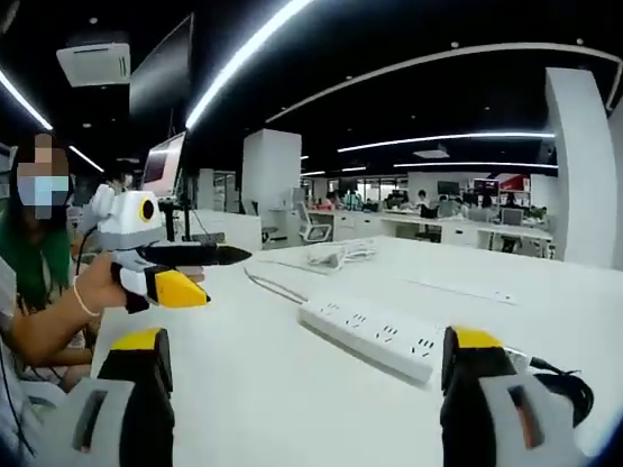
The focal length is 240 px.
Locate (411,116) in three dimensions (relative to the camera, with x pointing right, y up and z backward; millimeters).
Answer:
(1924, 2234, -3862)

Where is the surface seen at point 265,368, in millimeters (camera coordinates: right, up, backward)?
(-47, -140, -213)

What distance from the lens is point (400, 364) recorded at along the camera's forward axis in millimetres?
197

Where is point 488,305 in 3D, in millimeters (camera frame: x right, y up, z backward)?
(315, -130, -320)

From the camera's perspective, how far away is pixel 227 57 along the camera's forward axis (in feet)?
7.836

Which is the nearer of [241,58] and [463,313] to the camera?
[463,313]

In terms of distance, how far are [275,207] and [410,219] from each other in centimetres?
272.5

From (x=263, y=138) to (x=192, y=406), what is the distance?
5019 mm

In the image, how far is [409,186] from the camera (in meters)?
5.226

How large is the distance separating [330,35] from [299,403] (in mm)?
3071

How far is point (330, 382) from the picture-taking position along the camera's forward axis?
19.4cm

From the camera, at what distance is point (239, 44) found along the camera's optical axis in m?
2.126

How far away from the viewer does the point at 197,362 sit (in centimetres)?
20.8

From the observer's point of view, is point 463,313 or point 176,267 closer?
point 176,267

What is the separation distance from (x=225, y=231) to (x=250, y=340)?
6.541 feet

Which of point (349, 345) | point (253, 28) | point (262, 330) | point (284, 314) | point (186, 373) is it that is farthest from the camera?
point (253, 28)

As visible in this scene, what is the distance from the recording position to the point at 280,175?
4.836 meters

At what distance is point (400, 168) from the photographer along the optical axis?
5172 mm

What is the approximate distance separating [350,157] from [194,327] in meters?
5.575

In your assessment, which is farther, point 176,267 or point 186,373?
point 176,267

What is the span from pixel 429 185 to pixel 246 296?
5530mm

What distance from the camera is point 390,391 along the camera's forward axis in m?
0.175

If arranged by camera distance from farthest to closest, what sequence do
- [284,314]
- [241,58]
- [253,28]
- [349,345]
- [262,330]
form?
[241,58] → [253,28] → [284,314] → [262,330] → [349,345]
